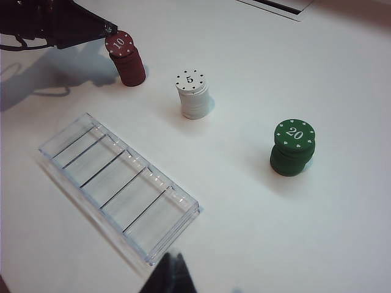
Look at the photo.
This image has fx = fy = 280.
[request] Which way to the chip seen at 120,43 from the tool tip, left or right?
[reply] left
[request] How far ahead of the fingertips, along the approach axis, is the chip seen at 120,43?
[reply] 34.4 centimeters
